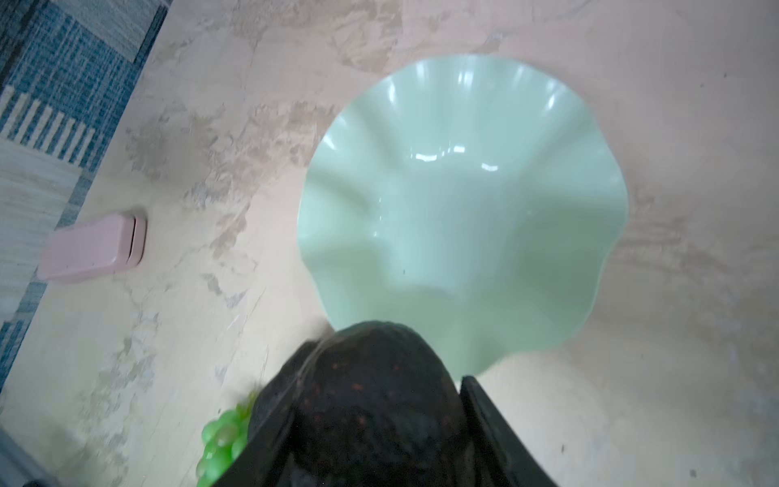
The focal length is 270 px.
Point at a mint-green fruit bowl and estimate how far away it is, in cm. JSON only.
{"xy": [463, 215], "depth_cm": 24.8}
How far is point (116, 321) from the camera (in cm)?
35.6
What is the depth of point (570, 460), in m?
0.19
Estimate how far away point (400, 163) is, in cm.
26.9
